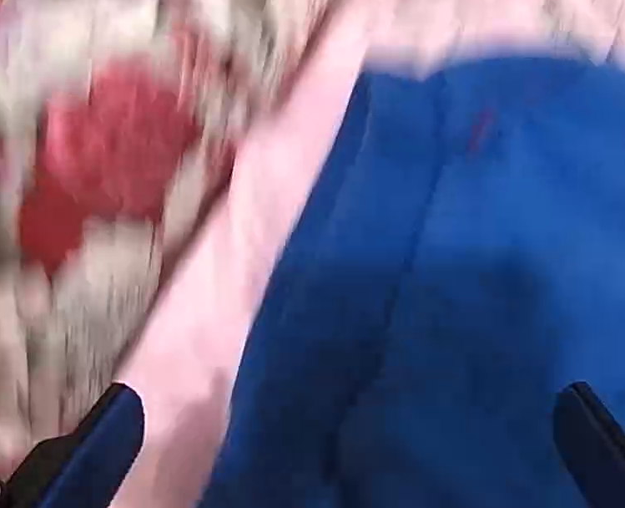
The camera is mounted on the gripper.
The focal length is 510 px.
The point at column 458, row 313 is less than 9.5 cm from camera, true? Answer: No
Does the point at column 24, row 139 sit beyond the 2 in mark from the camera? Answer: Yes
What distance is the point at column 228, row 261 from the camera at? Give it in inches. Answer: Close to 7.8 in.
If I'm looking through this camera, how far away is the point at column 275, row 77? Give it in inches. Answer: The camera is 8.6 in from the point at column 275, row 77.
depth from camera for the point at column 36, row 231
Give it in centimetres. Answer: I'd estimate 13.0 cm.
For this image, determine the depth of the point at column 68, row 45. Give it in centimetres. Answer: 13.7 cm, roughly.
